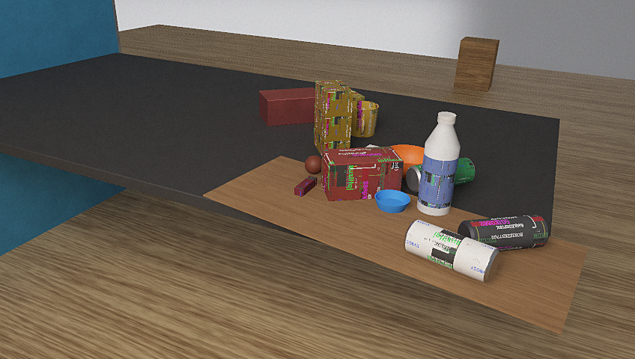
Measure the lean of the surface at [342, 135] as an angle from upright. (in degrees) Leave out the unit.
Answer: 0
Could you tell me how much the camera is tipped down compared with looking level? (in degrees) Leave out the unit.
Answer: 26
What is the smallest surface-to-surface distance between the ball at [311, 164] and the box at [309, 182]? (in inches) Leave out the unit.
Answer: 1.0
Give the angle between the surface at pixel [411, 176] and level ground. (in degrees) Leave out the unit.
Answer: 90
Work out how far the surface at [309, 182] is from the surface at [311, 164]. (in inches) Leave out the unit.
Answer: 2.3
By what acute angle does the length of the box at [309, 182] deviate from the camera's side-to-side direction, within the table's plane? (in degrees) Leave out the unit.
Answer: 63
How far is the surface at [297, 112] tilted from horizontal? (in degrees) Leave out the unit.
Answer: 90
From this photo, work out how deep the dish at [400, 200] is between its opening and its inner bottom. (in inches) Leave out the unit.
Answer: 0.6
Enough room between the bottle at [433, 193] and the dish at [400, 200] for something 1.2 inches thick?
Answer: No.
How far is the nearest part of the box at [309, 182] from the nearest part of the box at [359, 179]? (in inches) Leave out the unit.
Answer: 0.3
